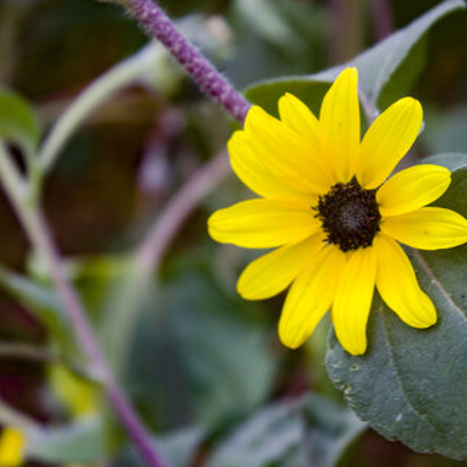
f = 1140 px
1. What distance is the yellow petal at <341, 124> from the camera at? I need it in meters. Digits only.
0.269
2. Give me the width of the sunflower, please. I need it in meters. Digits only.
0.064
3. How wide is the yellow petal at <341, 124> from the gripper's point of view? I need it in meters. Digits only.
0.009
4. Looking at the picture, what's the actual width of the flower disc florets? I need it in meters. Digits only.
0.016
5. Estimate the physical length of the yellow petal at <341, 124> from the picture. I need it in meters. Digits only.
0.027
